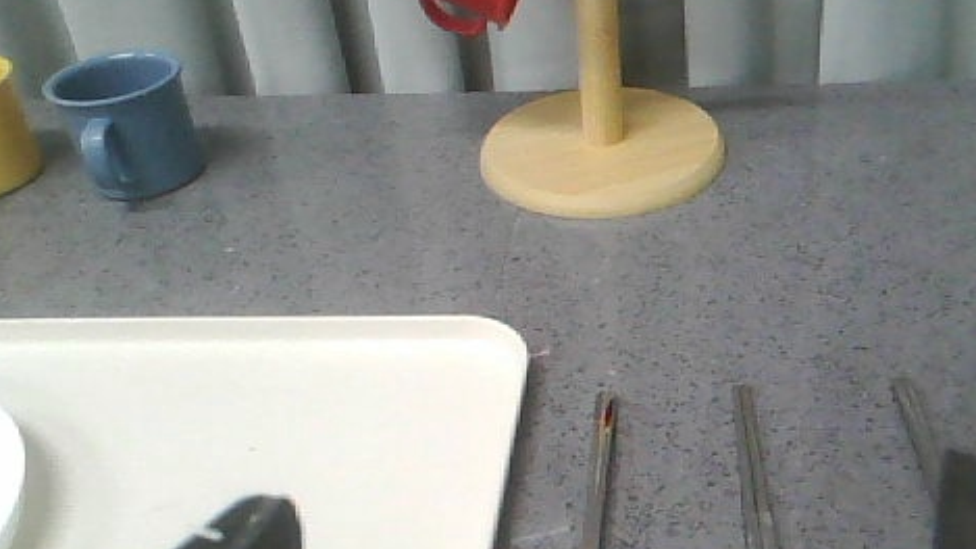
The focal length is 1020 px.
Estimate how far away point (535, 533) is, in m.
0.390
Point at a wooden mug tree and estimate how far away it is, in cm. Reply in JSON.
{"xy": [600, 150], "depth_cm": 61.1}
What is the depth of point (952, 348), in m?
0.464
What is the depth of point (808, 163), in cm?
60.7
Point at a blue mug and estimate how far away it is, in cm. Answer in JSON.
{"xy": [123, 98], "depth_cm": 57.7}
